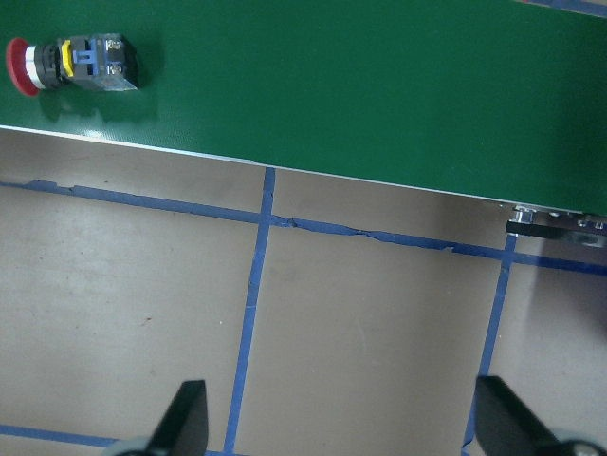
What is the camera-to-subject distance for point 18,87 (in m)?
0.300

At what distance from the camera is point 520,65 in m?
0.329

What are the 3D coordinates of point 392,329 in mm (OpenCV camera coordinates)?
(80, 100, 422)

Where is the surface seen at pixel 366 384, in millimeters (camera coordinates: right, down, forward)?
(56, 155, 427)

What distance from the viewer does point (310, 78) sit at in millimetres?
323

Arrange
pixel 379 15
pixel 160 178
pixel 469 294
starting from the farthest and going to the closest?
pixel 469 294 > pixel 160 178 > pixel 379 15

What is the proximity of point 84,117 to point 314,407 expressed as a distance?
0.325 metres

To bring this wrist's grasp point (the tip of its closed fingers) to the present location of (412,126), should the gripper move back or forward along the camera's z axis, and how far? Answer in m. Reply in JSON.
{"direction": "forward", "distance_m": 0.171}

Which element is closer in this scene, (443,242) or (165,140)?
(165,140)

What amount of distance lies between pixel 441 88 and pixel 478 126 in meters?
0.040

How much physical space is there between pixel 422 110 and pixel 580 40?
13.1 cm

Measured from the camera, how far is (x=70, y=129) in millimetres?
319

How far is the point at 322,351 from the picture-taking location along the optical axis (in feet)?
1.383

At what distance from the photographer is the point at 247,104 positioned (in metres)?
0.323

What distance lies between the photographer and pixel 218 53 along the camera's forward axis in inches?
12.54

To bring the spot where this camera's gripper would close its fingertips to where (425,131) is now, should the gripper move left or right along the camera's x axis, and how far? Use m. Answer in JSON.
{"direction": "right", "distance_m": 0.077}

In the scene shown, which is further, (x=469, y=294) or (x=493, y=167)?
(x=469, y=294)

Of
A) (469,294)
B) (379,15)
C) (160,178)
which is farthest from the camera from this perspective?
(469,294)

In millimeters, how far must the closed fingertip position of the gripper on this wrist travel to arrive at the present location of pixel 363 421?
306

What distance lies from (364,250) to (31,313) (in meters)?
0.315

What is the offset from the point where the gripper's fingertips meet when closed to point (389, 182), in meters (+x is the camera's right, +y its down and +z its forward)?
(0.050, -0.092, 0.175)

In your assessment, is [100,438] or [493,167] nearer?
[493,167]

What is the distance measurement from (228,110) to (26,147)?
0.203m

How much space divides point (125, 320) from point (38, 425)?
5.36 inches

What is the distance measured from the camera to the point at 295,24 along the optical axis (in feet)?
1.043

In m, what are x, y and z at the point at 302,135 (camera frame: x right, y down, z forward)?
(-0.005, -0.067, 0.327)

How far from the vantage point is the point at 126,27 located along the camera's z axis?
0.314 m
